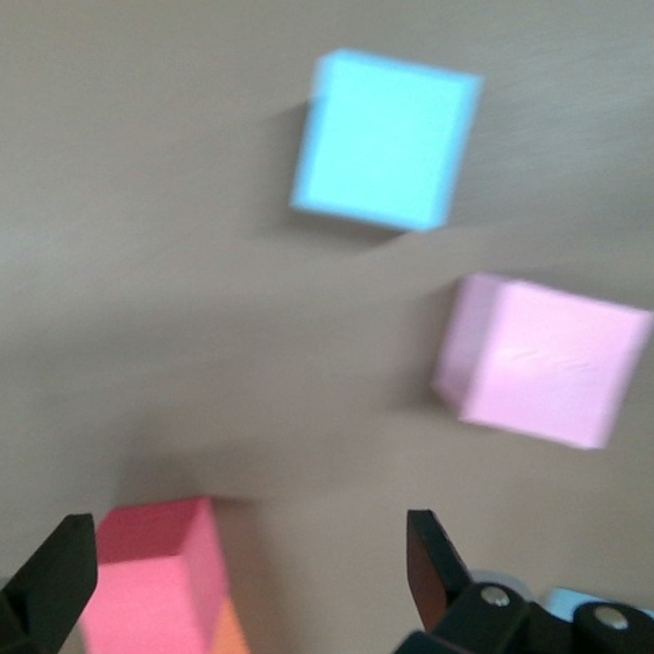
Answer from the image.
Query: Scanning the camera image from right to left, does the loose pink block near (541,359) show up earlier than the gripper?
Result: yes
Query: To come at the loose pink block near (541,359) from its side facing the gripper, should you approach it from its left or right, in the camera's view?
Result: left
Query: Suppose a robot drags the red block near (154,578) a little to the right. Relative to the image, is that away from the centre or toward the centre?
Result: toward the centre
